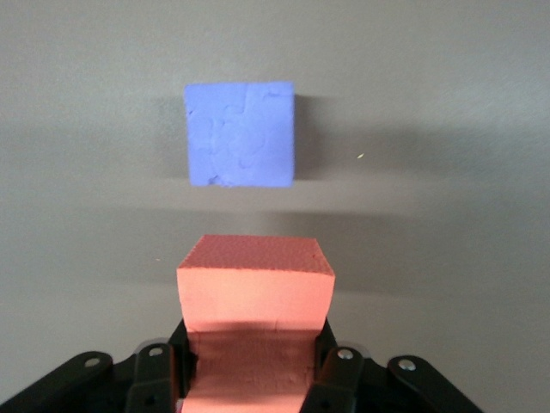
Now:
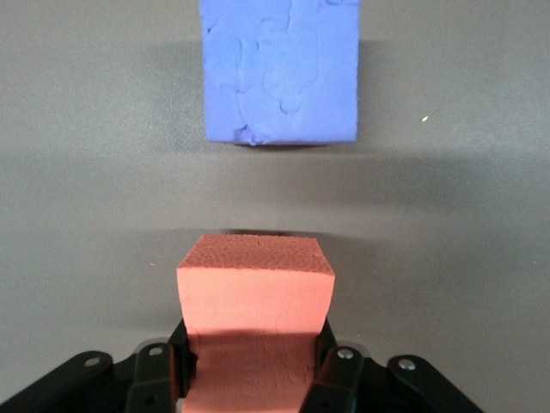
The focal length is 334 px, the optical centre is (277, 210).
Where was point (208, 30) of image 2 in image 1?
[190, 112]
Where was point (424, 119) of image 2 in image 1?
[361, 156]
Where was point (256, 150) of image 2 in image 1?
hidden
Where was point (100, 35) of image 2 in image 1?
[115, 91]
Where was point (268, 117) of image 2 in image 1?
[232, 170]
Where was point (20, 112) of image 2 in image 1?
[56, 147]
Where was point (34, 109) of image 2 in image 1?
[67, 145]
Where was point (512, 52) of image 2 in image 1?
[426, 107]
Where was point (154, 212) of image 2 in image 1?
[157, 222]
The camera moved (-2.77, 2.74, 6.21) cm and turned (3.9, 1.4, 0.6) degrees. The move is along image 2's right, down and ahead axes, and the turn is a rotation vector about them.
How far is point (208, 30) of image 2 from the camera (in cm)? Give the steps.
In image 1: (190, 112)
Lens distortion: small
With the camera's turn undone = (190, 112) rotated by (-3.9, -1.4, -0.6) degrees = (182, 137)
Disparity in y = 137 - 30 = 107 px
Pixels from centre = 137 - 210 = -73 px
Depth = (focal length × move down - pixels from centre × move ahead) / disparity = (334 × 2.74 - (-73) × 6.21) / 107 = (915.16 - (-453.33)) / 107 = 1368.49 / 107 = 12.8 cm
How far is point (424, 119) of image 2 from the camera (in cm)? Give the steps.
In image 1: (361, 156)
Lens distortion: small
With the camera's turn undone = (361, 156) rotated by (-3.9, -1.4, -0.6) degrees = (351, 179)
Disparity in x = 351 - 424 = -73 px
Pixels from centre = 351 - 277 = 74 px
Depth = (focal length × move right - pixels from centre × move ahead) / disparity = (334 × (-2.77) - 74 × 6.21) / (-73) = (-925.18 - 459.54) / (-73) = -1384.72 / (-73) = 19.0 cm
